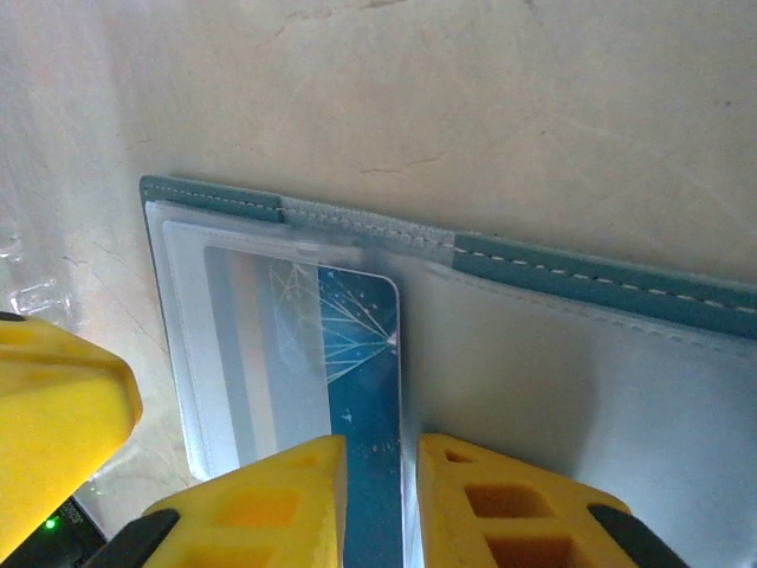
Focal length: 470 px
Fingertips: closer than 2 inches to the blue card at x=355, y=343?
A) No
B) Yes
B)
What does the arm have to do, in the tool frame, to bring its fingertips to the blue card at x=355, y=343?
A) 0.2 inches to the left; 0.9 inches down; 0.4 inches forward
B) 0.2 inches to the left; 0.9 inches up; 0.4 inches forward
B)
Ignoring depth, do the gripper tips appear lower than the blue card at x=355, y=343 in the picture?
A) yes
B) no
A)
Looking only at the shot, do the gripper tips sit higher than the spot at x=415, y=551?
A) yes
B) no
A)
